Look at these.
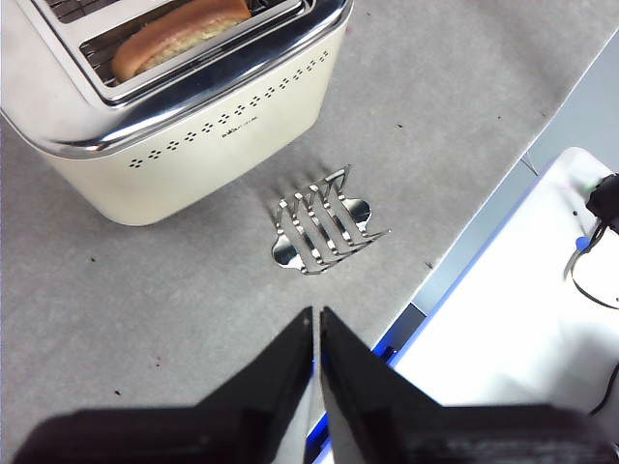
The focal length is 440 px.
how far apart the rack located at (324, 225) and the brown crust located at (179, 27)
Straight line: 9.2 inches.
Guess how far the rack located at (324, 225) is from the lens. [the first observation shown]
The depth is 17.9 inches.
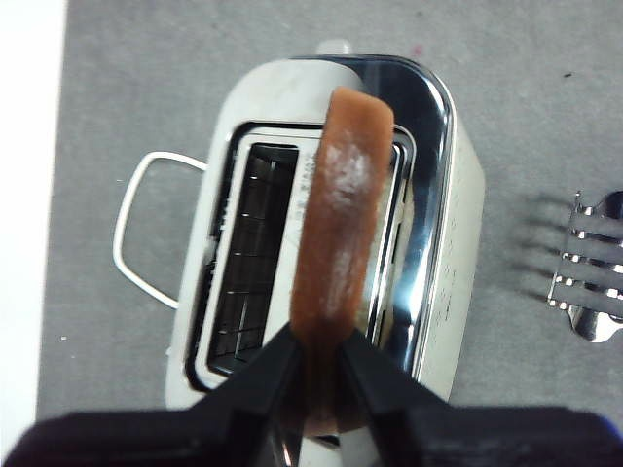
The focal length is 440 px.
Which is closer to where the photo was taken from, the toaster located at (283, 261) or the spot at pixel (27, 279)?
Pretty sure it's the toaster located at (283, 261).
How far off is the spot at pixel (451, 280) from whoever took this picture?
I'd estimate 10.5 inches.
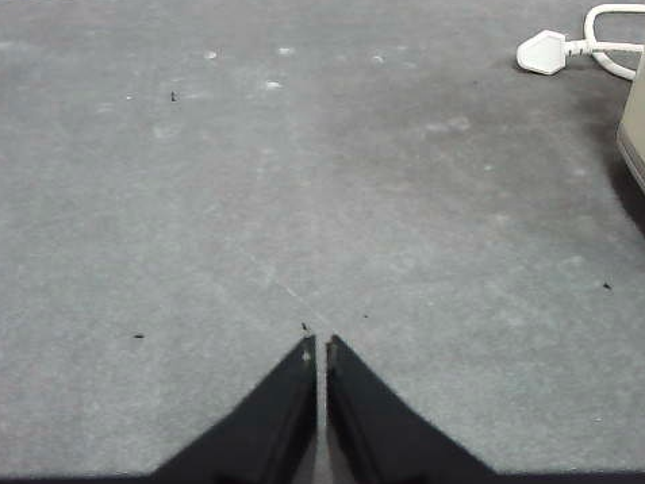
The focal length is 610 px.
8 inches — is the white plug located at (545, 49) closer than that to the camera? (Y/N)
N
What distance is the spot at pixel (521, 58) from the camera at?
The camera is 19.7 inches from the spot at pixel (521, 58).
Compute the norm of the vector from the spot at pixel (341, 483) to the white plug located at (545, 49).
Straight line: 18.4 inches.
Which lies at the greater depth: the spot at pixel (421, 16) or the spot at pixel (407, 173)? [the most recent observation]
Looks like the spot at pixel (421, 16).
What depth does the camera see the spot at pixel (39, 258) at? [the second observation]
I'd estimate 23.7 inches.
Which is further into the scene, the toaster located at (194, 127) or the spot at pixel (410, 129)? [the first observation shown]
The spot at pixel (410, 129) sits farther back.
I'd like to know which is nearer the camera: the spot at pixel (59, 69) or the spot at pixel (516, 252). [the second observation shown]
The spot at pixel (516, 252), it seems.
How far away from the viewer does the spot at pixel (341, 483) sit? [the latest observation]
Maybe 4.4 inches.
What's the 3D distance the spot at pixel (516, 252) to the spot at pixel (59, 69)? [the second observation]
approx 24.4 inches
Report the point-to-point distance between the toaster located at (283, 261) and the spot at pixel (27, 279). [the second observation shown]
That's roughly 19.4 inches.
